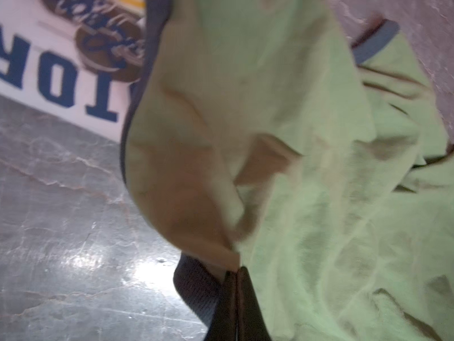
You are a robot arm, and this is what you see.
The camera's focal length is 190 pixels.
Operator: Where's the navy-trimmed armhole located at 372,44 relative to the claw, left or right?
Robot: Right.
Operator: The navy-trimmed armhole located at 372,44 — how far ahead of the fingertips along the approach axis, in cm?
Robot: Approx. 18.0 cm.
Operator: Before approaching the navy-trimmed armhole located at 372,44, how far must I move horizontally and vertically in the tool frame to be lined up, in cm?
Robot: 15.1 cm to the right and 10.8 cm up.
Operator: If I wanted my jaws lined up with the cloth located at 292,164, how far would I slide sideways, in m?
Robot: 0.050 m to the right.
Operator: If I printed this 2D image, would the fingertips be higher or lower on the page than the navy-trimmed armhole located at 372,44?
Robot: Lower.
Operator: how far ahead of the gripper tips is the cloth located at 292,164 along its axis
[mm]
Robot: Approx. 87 mm.
